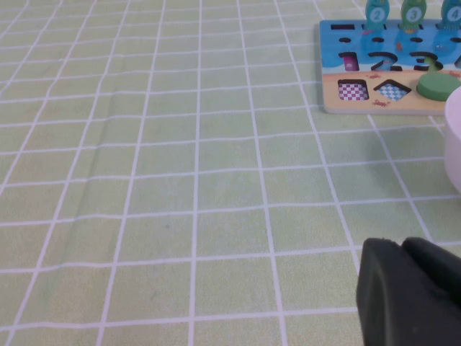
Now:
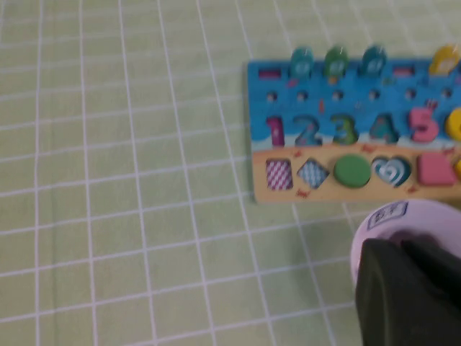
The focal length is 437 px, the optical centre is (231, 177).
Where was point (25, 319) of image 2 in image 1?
[57, 186]
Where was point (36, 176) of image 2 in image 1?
[99, 87]
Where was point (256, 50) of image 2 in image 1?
[329, 17]
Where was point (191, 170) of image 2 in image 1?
[256, 88]
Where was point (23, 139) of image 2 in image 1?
[94, 65]
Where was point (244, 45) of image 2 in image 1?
[317, 14]
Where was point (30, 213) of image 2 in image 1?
[86, 111]
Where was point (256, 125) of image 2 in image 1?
[328, 58]
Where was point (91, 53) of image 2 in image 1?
[170, 20]
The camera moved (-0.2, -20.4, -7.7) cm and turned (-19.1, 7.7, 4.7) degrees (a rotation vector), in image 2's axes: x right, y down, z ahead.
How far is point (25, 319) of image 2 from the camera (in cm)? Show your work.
Match in image 1: (57, 186)
Lens distortion: small
Corrected for the turn = (57, 186) rotated by (19.1, -7.7, -4.7) degrees = (-31, 50)
Shift in y = 50 - 319 = -269 px
Pixels from centre = 50 - 177 = -127 px
Depth = (focal length · move down - pixels from centre · move ahead) / shift = (437 · (-20.4) - (-127) · (-7.7)) / (-269) = (-8914.8 - 977.9) / (-269) = -9892.7 / (-269) = 36.8 cm
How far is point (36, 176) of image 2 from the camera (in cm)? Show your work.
Match in image 1: (99, 87)
Lens distortion: small
Corrected for the turn = (99, 87) rotated by (19.1, -7.7, -4.7) degrees = (-8, -77)
Shift in y = -77 - 176 = -253 px
Pixels from centre = -77 - 177 = -254 px
Depth = (focal length · move down - pixels from centre · move ahead) / shift = (437 · (-20.4) - (-254) · (-7.7)) / (-253) = (-8914.8 - 1955.8) / (-253) = -10870.6 / (-253) = 43.0 cm
